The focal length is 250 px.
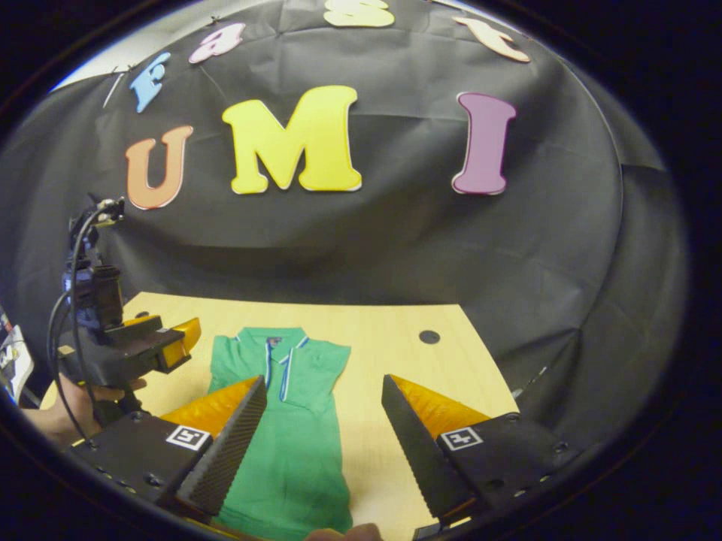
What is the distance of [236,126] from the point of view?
45.3 centimetres

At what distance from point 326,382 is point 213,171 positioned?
2.160 ft

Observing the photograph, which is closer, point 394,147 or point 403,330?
point 394,147

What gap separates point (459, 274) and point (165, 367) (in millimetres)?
696

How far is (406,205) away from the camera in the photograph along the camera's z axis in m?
0.553

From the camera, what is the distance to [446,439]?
2.56 inches

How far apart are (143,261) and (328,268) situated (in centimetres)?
75.0

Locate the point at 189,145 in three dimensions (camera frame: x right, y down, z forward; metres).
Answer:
(-0.474, -0.426, 0.467)

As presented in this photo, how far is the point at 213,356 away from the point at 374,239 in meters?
0.507

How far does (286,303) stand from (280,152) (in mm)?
519

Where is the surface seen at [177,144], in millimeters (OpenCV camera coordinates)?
(-522, -444, 460)

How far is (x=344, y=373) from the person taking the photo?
451 millimetres

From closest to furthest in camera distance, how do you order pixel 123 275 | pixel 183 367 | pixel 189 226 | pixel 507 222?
1. pixel 183 367
2. pixel 507 222
3. pixel 189 226
4. pixel 123 275

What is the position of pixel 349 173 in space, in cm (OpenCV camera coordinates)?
(-2.0, -25.4, 51.7)

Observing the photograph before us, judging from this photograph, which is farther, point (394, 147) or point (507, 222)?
point (507, 222)

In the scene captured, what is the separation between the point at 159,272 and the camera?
0.678 meters

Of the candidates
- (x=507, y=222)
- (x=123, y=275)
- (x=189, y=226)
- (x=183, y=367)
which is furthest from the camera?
(x=123, y=275)

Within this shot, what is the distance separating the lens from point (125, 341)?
14.8 centimetres

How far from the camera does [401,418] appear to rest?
105 millimetres

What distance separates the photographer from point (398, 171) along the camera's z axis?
19.79 inches

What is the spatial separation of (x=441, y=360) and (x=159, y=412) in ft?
2.037

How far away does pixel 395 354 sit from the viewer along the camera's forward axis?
513 mm

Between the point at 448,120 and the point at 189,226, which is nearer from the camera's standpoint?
the point at 448,120
